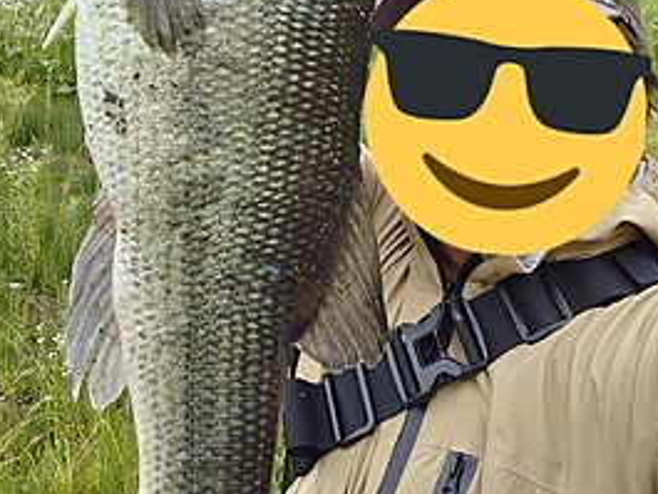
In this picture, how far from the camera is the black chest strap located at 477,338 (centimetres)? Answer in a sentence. The distance between the lens and the black chest strap located at 477,338 is 86.1 centimeters.
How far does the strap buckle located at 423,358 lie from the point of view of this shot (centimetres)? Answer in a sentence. The strap buckle located at 423,358 has a depth from the camera of 87.1 centimeters.
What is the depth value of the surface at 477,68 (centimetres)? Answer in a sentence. The surface at 477,68 lies at roughly 82.1 centimeters from the camera.
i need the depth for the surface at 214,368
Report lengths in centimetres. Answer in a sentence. In this image, the depth of the surface at 214,368 is roughly 78.6 centimeters.
